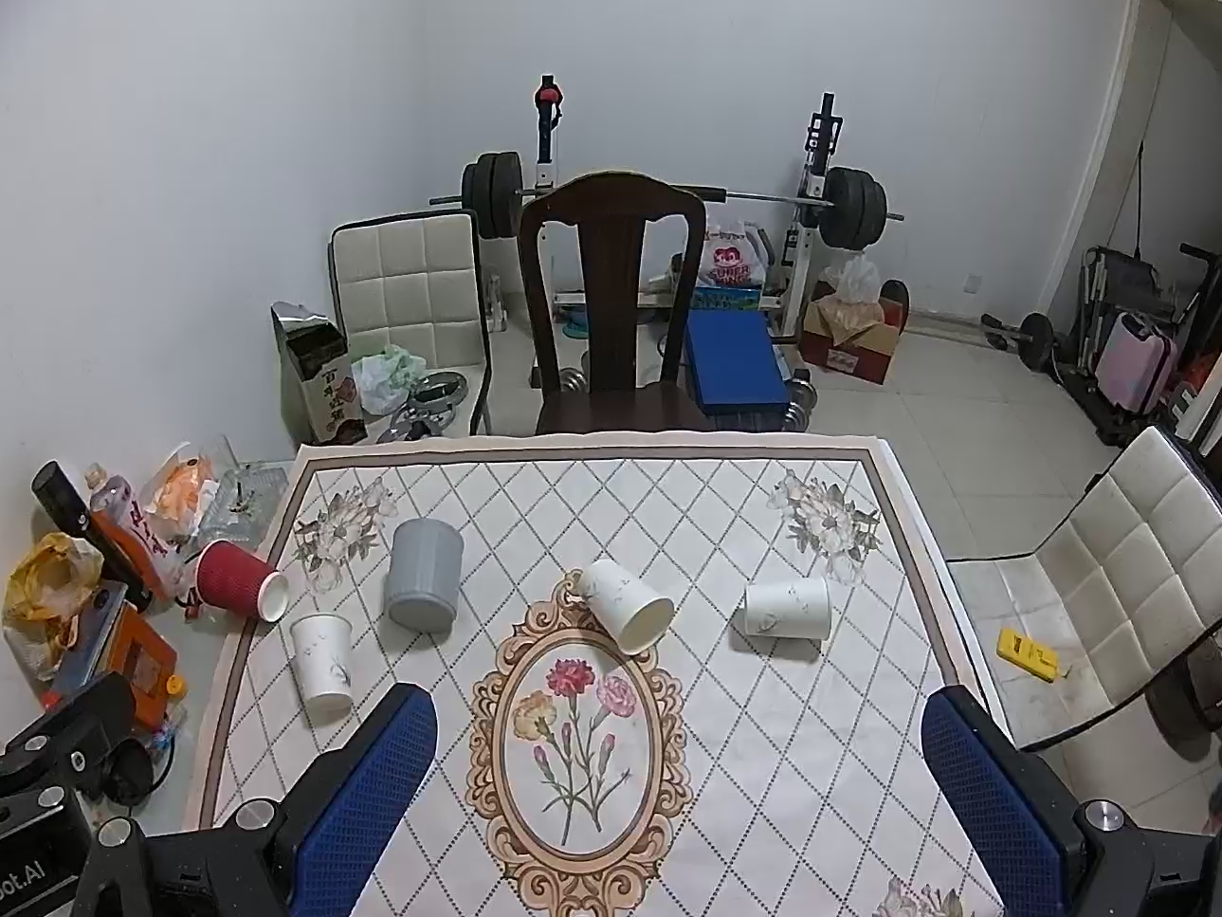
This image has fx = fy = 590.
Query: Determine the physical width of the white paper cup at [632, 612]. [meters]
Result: 0.061 meters
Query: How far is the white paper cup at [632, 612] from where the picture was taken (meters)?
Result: 0.570 meters
